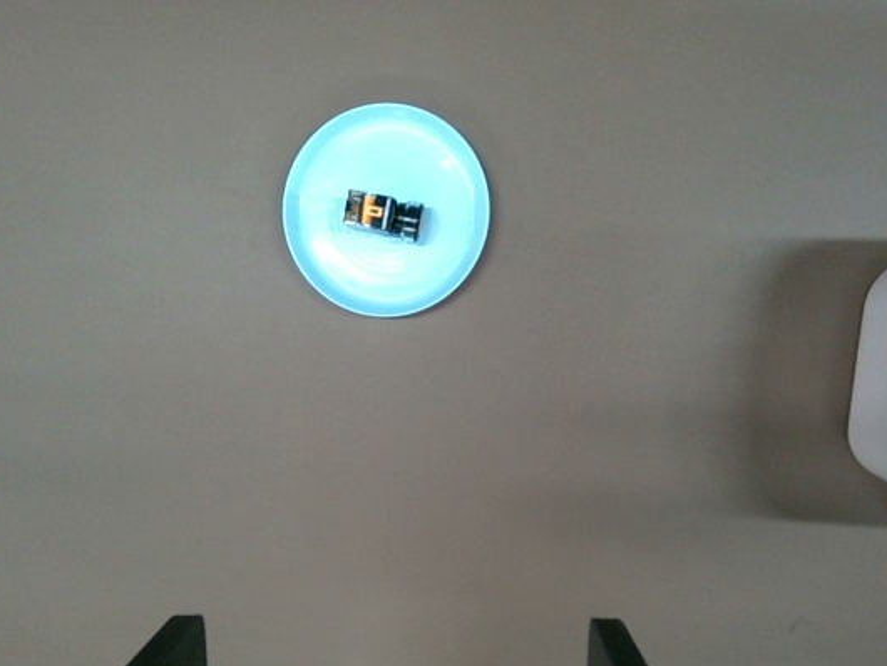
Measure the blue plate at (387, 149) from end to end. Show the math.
Physical size: about 18.5 cm
Edges: (386, 104), (386, 317)
Size in the image = 317 - 104 = 213 px
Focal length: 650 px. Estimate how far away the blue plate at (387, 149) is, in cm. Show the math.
Distance from the camera = focal length * physical size / size in the image = 650 * 18.5 / 213 = 56.5 cm
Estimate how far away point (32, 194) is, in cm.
61.2
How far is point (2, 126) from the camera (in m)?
0.605
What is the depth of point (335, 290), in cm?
59.3
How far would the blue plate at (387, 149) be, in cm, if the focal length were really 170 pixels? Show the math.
Distance from the camera = focal length * physical size / size in the image = 170 * 18.5 / 213 = 14.8 cm
